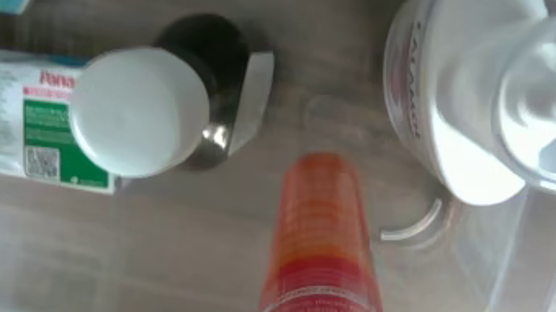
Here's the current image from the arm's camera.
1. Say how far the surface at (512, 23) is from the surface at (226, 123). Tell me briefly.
The surface at (226, 123) lies at a distance from the surface at (512, 23) of about 0.085 meters.
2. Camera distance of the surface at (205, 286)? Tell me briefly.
The estimated depth of the surface at (205, 286) from the camera is 0.262 meters.
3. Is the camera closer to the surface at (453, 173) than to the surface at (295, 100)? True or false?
True
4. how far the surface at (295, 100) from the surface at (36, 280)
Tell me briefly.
The real-world distance between the surface at (295, 100) and the surface at (36, 280) is approximately 0.162 meters.
